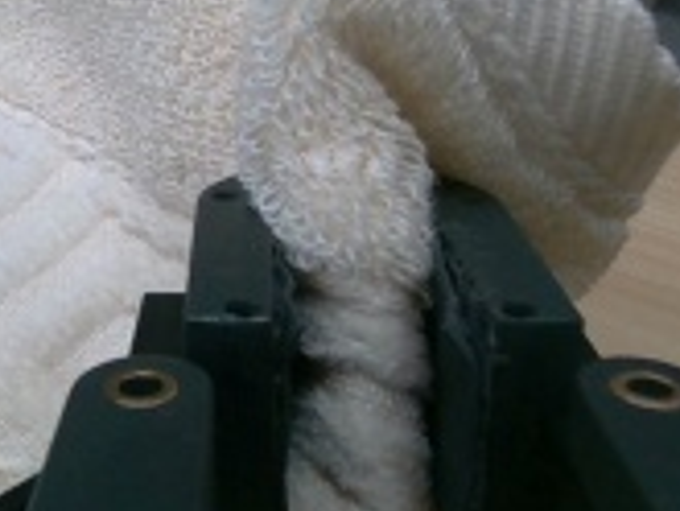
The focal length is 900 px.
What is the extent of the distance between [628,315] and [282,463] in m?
0.330

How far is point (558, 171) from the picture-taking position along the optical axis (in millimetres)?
99

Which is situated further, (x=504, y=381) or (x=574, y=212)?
(x=574, y=212)

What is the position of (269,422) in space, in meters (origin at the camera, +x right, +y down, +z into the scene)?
(-0.006, 0.014, 0.076)

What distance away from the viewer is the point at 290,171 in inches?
3.44

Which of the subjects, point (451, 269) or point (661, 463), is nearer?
point (661, 463)

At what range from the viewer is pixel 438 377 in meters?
0.085

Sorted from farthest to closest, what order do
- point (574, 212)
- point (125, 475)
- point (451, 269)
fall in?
point (574, 212) → point (451, 269) → point (125, 475)

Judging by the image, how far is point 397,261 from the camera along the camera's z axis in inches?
3.35

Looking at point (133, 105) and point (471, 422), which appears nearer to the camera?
point (471, 422)

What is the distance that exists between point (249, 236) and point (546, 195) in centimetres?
3.4

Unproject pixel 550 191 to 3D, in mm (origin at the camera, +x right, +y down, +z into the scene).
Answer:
(23, -7, 99)

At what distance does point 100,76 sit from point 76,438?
64mm

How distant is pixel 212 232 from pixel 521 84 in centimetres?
3.5

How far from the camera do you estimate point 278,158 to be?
0.288 feet

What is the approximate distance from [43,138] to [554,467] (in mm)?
75

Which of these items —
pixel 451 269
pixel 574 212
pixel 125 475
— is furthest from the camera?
pixel 574 212

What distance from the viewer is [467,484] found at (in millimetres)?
79

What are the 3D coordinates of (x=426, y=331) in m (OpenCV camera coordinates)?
(0.008, 0.007, 0.087)

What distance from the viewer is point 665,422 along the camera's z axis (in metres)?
0.069

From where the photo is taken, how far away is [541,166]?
0.098 m

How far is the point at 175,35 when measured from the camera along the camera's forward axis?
0.107 meters

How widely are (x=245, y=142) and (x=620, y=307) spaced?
0.327 meters
